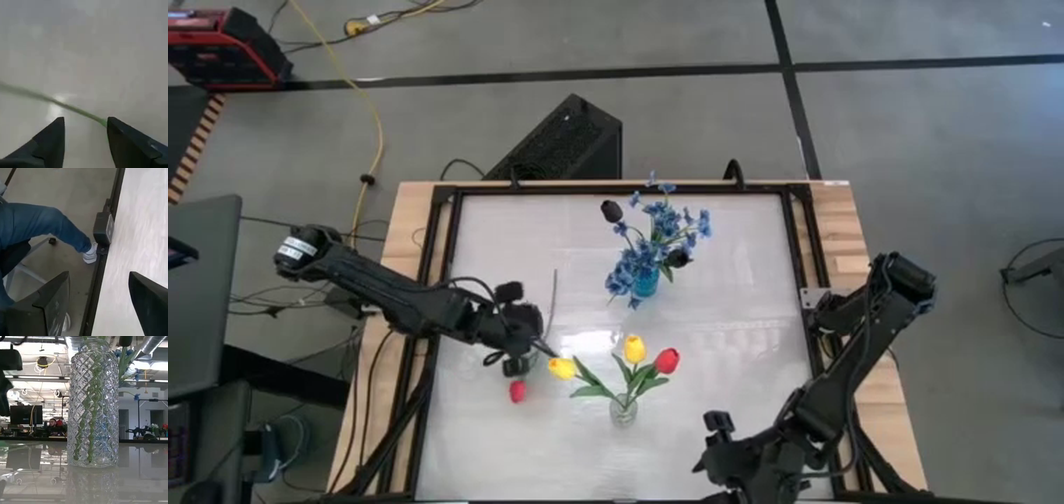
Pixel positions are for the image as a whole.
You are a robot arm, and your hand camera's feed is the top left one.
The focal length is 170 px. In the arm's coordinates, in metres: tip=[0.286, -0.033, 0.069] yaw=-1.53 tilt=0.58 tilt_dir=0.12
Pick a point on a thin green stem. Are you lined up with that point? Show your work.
Thin green stem: pixel (74, 109)
Where the gripper would land: (84, 129)
Gap right in the picture ≈ -0.010 m
Gap up in the picture ≈ 0.021 m
Picture right, in the arm's axes = (cos(yaw), sin(yaw)) = (cos(-1.53), sin(-1.53)) = (0.041, -0.999)
Picture up, in the arm's axes = (-sin(yaw), cos(yaw)) = (0.999, 0.041)
Move = gap right × picture right + gap up × picture up = -0.010 × (0.041, -0.999) + 0.021 × (0.999, 0.041) = (0.021, 0.011) m
New position = tip + move = (0.286, -0.033) + (0.021, 0.011) = (0.307, -0.022) m
Distance to move = √(0.021² + 0.011²) = 0.024 m
Lined up (within 0.02 m)? 0.024 ≥ 0.02, so no
